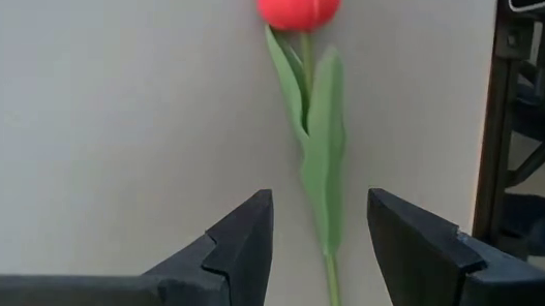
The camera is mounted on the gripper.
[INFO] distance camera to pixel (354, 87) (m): 0.150
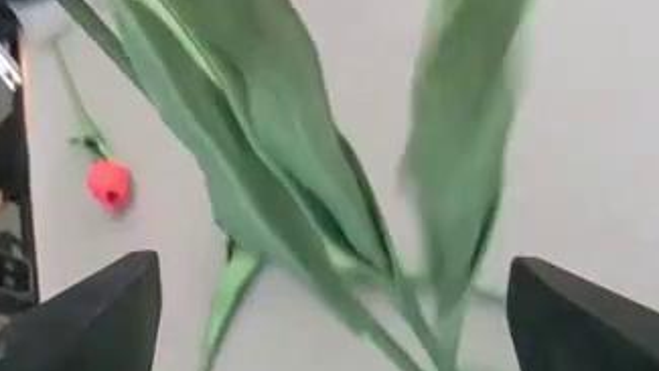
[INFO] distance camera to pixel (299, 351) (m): 0.383
